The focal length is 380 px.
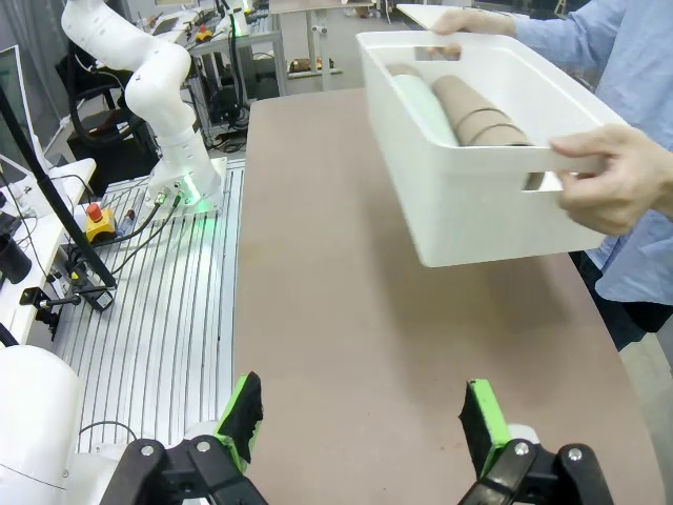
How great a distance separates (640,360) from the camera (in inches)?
52.83

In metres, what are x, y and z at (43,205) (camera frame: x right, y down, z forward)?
(-0.823, -0.164, 0.821)

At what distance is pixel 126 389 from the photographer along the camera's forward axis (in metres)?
0.641

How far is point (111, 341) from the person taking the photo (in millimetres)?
708

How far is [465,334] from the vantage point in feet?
1.744

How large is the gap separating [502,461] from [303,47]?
4.190 m

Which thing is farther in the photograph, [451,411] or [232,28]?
[232,28]

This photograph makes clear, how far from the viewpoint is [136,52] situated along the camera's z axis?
0.656 meters

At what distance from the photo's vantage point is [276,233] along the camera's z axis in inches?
26.93

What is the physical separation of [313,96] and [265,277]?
660mm

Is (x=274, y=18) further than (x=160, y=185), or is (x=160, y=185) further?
(x=274, y=18)

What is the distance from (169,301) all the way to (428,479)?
0.627 m

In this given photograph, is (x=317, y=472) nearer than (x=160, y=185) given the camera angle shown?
Yes

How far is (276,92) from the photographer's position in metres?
2.696

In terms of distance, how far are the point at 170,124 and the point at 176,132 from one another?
2.9cm

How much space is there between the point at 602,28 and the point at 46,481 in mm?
960

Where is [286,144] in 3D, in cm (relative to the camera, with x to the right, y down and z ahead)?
(-12.0, -28.7, 86.9)

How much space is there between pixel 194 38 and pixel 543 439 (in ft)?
8.638

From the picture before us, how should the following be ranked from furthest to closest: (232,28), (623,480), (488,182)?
(232,28), (623,480), (488,182)

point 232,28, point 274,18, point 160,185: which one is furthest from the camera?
point 274,18

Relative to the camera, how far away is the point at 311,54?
10.080ft

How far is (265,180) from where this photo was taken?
30.91 inches

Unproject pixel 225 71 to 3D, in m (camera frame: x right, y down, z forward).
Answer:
(-0.870, -1.512, 2.598)
